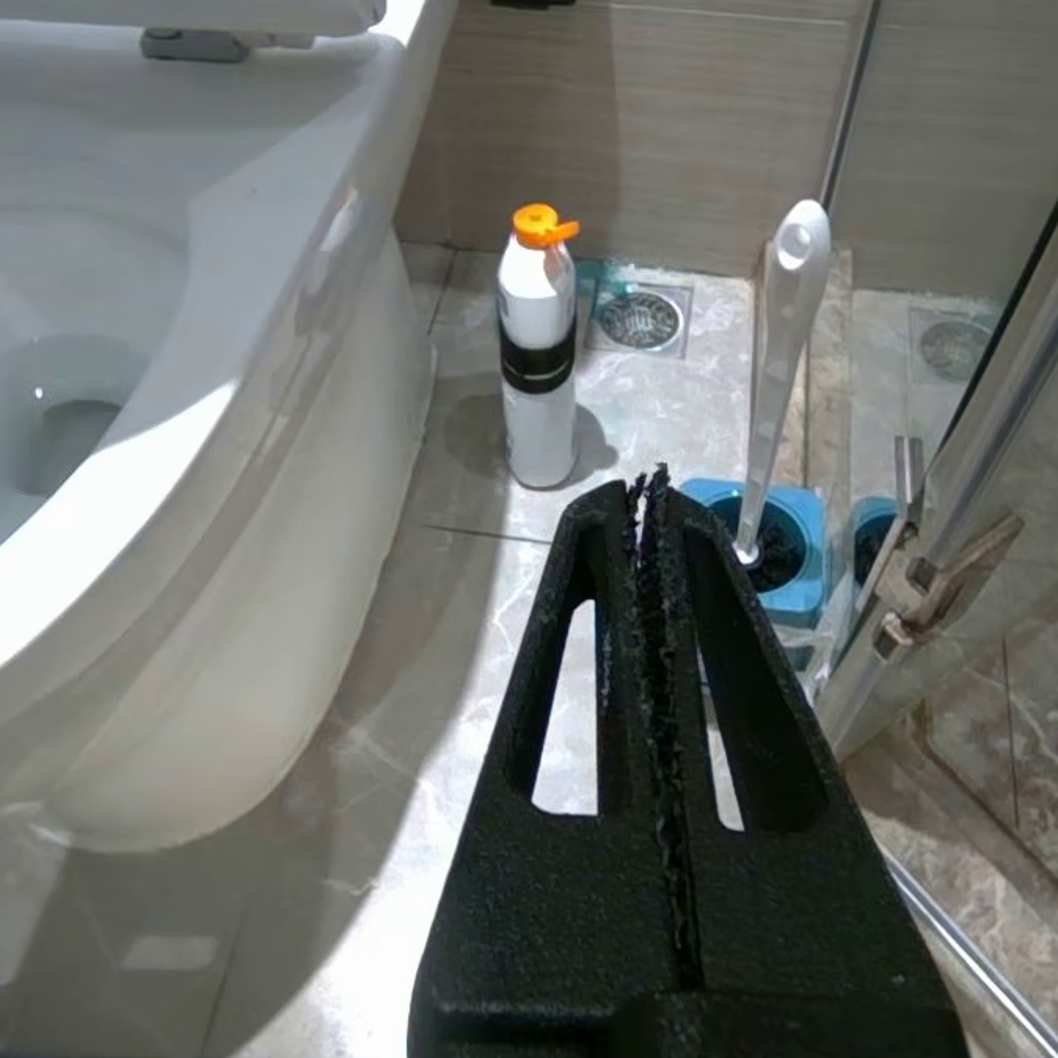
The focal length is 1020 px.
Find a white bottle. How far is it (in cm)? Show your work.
Pixel: (536, 353)
Edge pixels: (498, 345), (576, 346)
Apparent size = sqrt((576 - 498)^2 + (346 - 345)^2) = 78 px
Physical size: about 5.5 cm
Distance from the camera = focal length * physical size / apparent size = 1020 * 5.5 / 78 = 71.9 cm
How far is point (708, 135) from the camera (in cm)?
85.3
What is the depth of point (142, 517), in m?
0.35
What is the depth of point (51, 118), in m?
0.44
